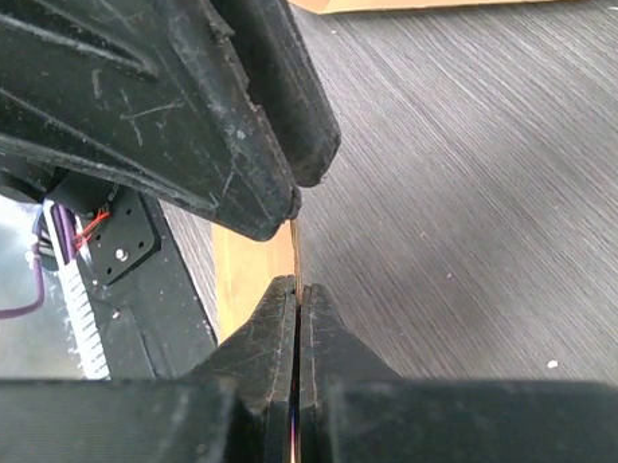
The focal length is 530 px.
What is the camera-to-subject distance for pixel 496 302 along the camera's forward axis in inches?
12.81

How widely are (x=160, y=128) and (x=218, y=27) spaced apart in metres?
0.021

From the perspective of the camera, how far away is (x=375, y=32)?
0.430 m

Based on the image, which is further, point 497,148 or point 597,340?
point 497,148

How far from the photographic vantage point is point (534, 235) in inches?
12.89

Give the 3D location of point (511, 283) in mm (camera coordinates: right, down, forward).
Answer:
(125, 32, 325)

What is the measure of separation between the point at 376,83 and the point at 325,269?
0.501 ft

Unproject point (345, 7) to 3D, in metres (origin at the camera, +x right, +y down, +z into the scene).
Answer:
(0.031, -0.187, 0.436)

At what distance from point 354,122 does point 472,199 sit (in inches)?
4.52

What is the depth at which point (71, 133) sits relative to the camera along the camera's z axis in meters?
0.099

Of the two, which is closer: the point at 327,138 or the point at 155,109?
the point at 155,109

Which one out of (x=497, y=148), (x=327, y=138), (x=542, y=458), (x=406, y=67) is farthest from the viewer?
(x=406, y=67)

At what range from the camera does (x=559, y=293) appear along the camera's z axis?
0.311 metres

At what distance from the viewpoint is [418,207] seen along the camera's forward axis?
367mm

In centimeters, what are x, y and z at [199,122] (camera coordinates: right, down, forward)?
(-1.9, -1.9, 9.0)

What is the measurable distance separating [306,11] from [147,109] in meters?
0.420

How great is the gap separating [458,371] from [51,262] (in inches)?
15.80

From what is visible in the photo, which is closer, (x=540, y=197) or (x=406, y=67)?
(x=540, y=197)

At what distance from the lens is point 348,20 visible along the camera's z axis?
44.7cm

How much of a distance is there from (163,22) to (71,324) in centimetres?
46.0

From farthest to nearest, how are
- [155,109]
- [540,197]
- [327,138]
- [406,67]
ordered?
[406,67]
[540,197]
[327,138]
[155,109]

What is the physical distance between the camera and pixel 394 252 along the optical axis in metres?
0.365

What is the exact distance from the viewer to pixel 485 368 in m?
0.317
